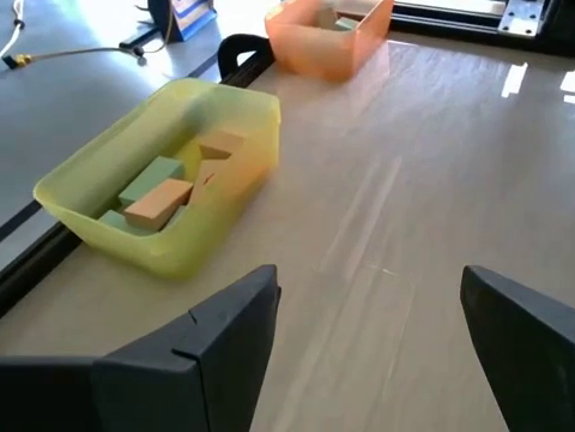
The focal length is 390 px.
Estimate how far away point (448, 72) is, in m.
0.51
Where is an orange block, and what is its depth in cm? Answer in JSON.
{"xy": [147, 214], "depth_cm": 31.9}
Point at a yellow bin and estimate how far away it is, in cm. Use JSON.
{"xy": [193, 107], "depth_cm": 40.7}
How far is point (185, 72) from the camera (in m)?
2.27
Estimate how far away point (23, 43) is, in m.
2.57
